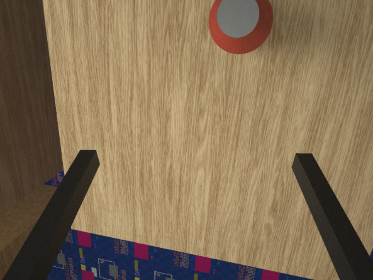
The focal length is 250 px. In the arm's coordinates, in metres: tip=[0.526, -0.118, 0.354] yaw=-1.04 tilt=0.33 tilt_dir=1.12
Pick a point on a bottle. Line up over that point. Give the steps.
Bottle: pixel (240, 19)
Where the gripper would land: (228, 83)
Gap right in the picture: about 0.018 m
Gap up in the picture: about 0.075 m
Picture right, in the arm's axes = (cos(yaw), sin(yaw)) = (cos(-1.04), sin(-1.04)) = (0.506, -0.862)
Picture up, in the arm's axes = (-sin(yaw), cos(yaw)) = (0.862, 0.506)
Move = gap right * picture right + gap up * picture up = 0.018 * (0.506, -0.862) + 0.075 * (0.862, 0.506) = (0.074, 0.022) m
Target = tip + move = (0.526, -0.118) + (0.074, 0.022) = (0.600, -0.096) m
Length of the move = sqrt(0.074^2 + 0.022^2) = 0.077 m
Lined up before the move (within 0.02 m)? 0.077 >= 0.02, so no
